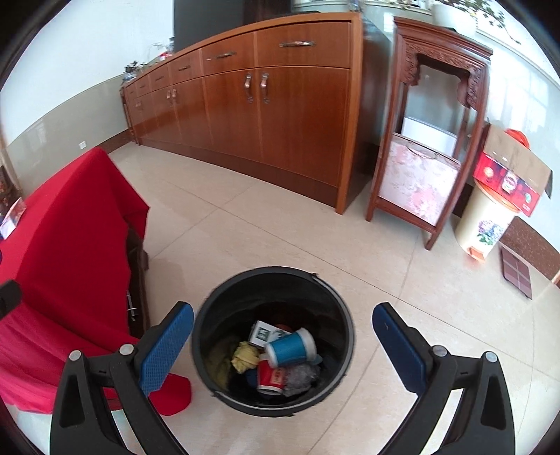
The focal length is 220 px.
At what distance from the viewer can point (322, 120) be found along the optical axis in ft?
2.130

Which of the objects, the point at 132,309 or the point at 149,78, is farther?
the point at 149,78

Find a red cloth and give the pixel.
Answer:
[70, 245]

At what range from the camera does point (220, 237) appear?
77.4 cm

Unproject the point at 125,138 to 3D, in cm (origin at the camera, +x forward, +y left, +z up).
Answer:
(200.3, 204.3, 133.7)

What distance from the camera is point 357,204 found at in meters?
0.899

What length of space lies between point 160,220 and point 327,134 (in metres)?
0.787

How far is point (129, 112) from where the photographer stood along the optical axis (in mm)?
1571

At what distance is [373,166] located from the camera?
39.49 inches

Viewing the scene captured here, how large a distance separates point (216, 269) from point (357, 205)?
636 mm

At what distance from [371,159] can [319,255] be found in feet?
1.874

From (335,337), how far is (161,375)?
32.8 centimetres

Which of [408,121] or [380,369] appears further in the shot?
[408,121]

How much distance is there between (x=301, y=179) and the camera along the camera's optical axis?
34.98 inches

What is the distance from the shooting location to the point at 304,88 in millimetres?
599

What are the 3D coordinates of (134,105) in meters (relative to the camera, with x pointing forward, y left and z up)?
(1.405, 1.443, 1.327)

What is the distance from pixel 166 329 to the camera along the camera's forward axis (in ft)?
0.253

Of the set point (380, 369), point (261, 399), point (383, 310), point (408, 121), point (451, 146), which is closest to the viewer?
point (383, 310)
